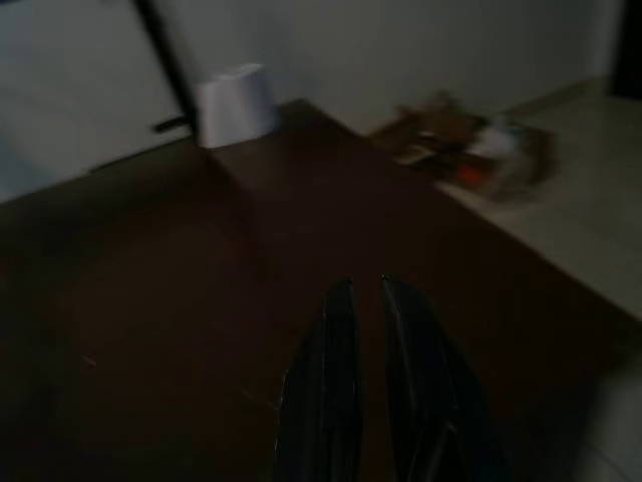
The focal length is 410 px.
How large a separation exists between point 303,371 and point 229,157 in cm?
51.1

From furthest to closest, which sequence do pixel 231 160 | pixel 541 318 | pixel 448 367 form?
pixel 231 160 > pixel 541 318 > pixel 448 367

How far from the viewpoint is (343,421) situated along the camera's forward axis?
6.4 cm

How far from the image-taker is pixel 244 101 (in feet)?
1.881

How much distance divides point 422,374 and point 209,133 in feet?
1.939

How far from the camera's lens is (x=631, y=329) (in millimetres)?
197

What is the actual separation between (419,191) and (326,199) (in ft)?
0.283

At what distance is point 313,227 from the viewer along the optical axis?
1.138 feet

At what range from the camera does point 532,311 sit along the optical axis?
22.0 cm

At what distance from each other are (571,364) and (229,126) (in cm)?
51.9

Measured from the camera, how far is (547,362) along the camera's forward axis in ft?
0.639

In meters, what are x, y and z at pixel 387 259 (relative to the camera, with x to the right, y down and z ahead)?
(0.047, 0.017, 0.286)

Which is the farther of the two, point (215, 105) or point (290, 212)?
point (215, 105)

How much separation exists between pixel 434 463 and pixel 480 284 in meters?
0.196

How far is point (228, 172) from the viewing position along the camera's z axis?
1.668 feet

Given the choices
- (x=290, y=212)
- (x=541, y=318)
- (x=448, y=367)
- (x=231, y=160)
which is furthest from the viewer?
(x=231, y=160)

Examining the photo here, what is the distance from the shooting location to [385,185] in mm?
379

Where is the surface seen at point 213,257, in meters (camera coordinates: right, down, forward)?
(-0.091, 0.019, 0.346)

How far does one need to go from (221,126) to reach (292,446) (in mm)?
580

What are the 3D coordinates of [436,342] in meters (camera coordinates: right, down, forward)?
(0.022, 0.021, 0.078)

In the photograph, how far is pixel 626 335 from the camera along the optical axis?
19.5 cm

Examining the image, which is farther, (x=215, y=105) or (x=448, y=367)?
(x=215, y=105)
